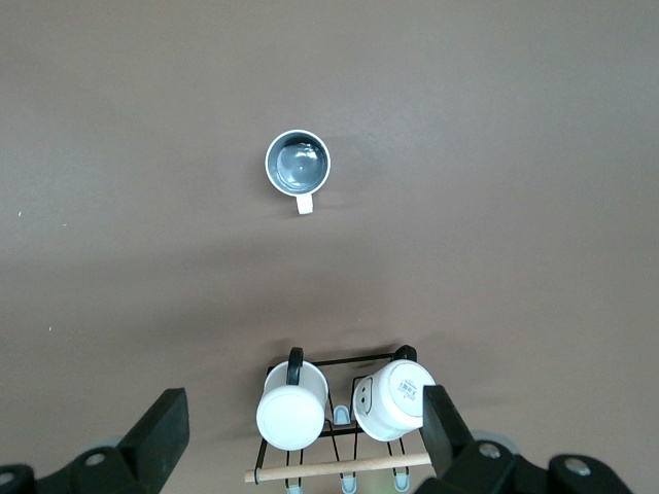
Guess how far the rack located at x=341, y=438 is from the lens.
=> 670 mm
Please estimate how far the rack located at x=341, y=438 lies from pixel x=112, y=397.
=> 391 mm
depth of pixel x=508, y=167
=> 604 mm
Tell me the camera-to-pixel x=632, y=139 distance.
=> 599 mm
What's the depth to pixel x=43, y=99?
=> 579 mm
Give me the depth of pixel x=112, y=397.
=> 664 mm
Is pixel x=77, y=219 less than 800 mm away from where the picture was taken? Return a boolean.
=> true
